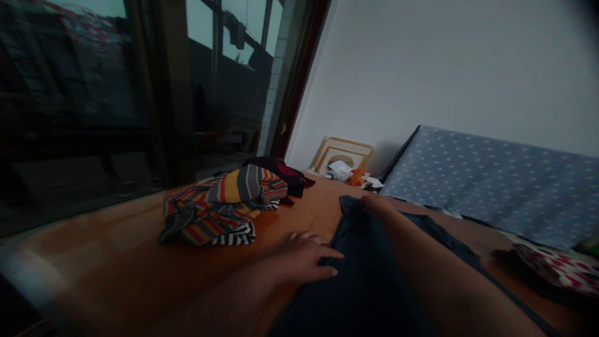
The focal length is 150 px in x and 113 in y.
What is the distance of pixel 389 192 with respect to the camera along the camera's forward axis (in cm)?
126.0

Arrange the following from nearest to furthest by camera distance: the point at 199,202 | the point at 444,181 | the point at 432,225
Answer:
the point at 199,202
the point at 432,225
the point at 444,181

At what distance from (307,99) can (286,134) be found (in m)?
0.471

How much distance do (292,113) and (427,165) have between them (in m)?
1.166

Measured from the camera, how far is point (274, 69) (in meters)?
1.135

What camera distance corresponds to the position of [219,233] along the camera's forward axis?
294 mm

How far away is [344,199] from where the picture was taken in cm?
61.1

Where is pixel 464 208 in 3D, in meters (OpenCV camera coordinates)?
(1.297, 0.373, 1.192)

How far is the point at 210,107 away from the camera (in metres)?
1.717

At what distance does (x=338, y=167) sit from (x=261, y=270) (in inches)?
50.02

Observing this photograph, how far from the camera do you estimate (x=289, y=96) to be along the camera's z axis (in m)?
1.163

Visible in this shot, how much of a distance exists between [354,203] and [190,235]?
0.513 metres

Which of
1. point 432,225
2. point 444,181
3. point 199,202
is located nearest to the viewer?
point 199,202

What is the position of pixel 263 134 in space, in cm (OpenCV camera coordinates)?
(-35.6, -48.0, 142.0)

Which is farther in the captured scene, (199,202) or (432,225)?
(432,225)

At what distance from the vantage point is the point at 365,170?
134.5 cm

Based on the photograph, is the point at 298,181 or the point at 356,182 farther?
the point at 356,182

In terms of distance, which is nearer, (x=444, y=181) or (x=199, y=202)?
(x=199, y=202)

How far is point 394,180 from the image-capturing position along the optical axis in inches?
47.70

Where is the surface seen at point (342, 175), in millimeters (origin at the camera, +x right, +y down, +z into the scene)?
(375, 31, 1342)

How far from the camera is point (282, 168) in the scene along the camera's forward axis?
21.84 inches

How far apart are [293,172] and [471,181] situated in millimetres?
1384

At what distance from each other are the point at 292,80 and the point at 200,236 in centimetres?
137.3
